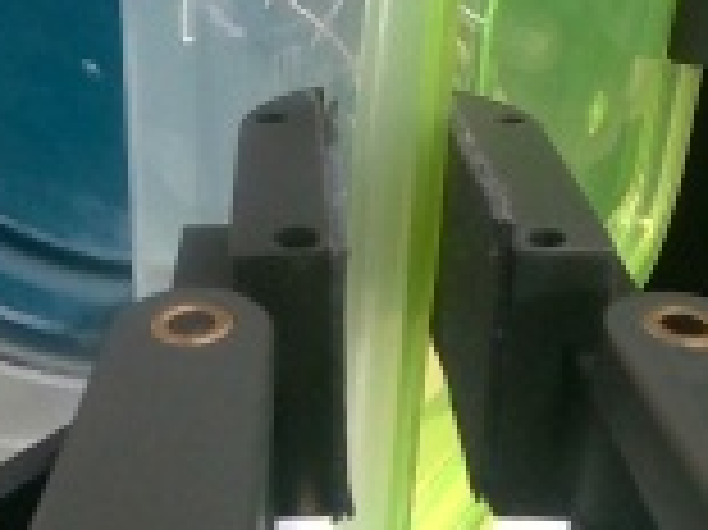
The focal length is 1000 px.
**Can you see whether the spot at pixel [573, 61] or the spot at pixel [600, 308] is farther from the camera?**
The spot at pixel [573, 61].

**Which has the larger distance to the camera, the spot at pixel [495, 262] or the spot at pixel [29, 194]?**
The spot at pixel [29, 194].

**How far off is the spot at pixel [395, 194] from whoever took this picture?**
102 mm.

**By what amount is the spot at pixel [655, 107] deeper than the spot at pixel [107, 253]?**
35 mm.

**The spot at pixel [655, 107] from the spot at pixel [29, 194], distance?**
142 mm.

